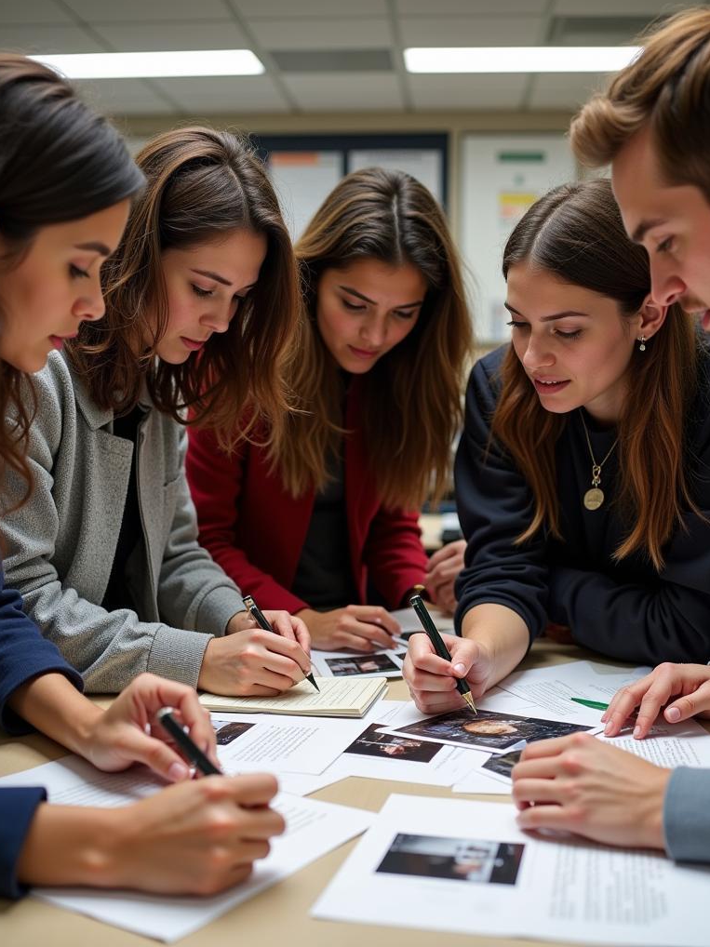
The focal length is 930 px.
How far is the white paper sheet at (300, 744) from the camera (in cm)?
108.3
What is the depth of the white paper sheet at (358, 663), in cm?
142.9
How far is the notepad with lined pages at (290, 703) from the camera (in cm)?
122.7
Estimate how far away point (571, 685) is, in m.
1.309
